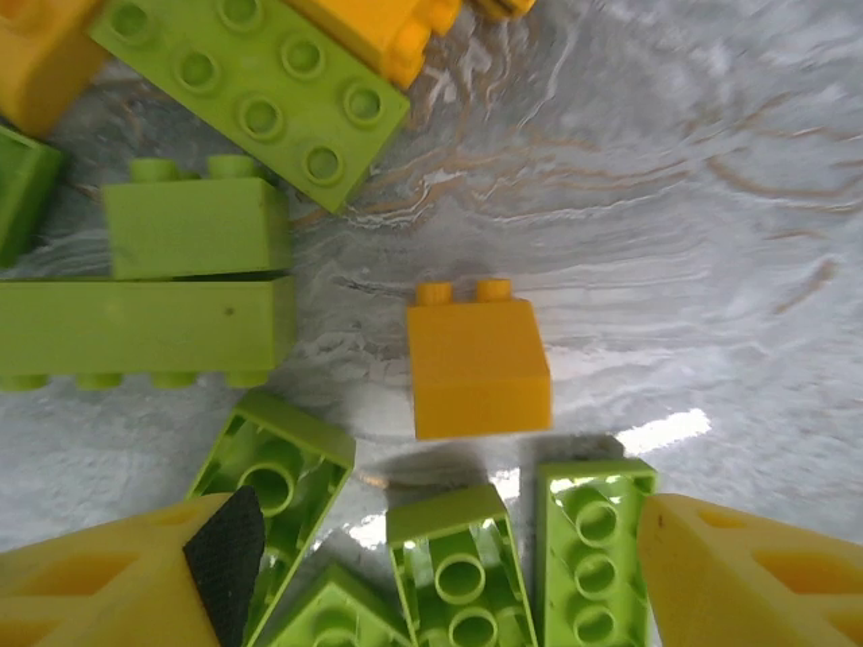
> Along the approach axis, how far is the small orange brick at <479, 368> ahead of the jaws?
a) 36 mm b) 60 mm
a)
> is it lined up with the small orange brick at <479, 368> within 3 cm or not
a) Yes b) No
a)
